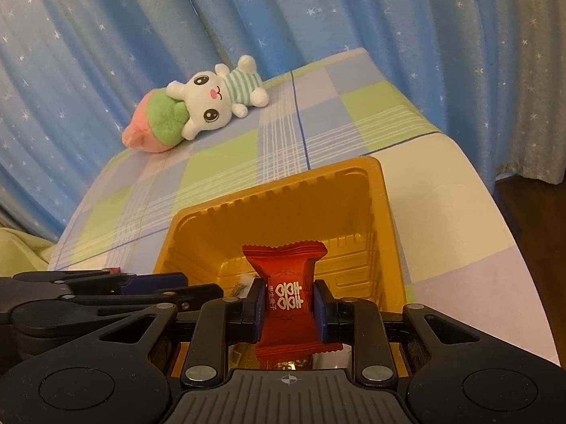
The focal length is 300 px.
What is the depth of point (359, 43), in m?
0.634
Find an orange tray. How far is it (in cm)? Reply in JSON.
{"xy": [337, 205], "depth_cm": 26.6}
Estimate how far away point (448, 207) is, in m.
0.251
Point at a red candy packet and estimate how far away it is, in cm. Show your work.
Location: (288, 338)
Endpoints: (282, 246), (300, 357)
Apparent span = √((300 - 282)² + (357 - 246)²) = 112 px
Actual span ≈ 5.4 cm
Depth = focal length × actual span / apparent span = 300 × 5.4 / 112 = 14.5 cm
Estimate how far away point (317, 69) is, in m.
0.594
